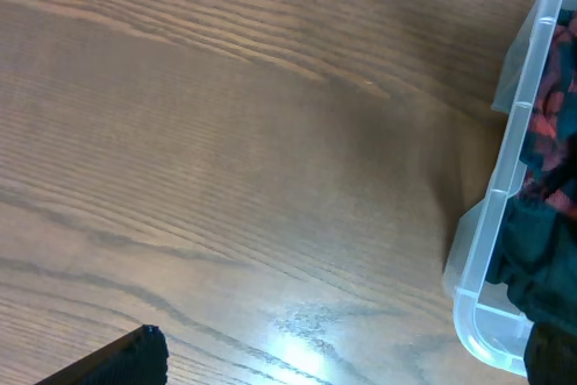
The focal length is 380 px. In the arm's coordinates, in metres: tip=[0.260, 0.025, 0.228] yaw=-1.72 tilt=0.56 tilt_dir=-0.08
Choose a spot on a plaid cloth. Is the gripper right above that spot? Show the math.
Plaid cloth: at (550, 105)
Spot straight below the gripper: (347, 277)
Offset right in the picture ≈ 0.121 m
Offset up in the picture ≈ 0.111 m
Picture right, in the arm's axes = (cos(yaw), sin(yaw)) = (cos(-1.72), sin(-1.72)) = (-0.149, -0.989)
Picture up, in the arm's axes = (-sin(yaw), cos(yaw)) = (0.989, -0.149)
Move = offset right · picture right + offset up · picture up = 0.121 · (-0.149, -0.989) + 0.111 · (0.989, -0.149) = (0.092, -0.136) m
Goal = tip + move = (0.260, 0.025) + (0.092, -0.136) = (0.352, -0.111) m
Distance to move = √(0.092² + (-0.136)²) = 0.164 m
Lined up (within 0.02 m)? 0.164 ≥ 0.02, so no
